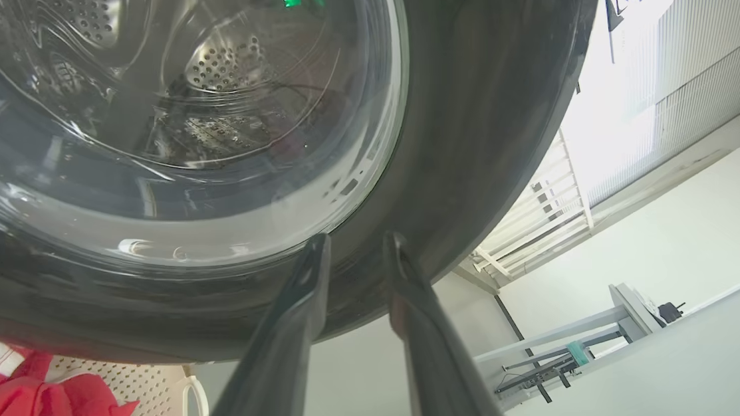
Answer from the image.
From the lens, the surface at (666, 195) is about 1.9 metres away.
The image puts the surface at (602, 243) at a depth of 2.1 metres.
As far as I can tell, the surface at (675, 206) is 1.9 metres from the camera.
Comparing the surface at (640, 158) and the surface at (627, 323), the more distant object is the surface at (640, 158).
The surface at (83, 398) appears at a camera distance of 0.4 metres.
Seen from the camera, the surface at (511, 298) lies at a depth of 2.4 metres.
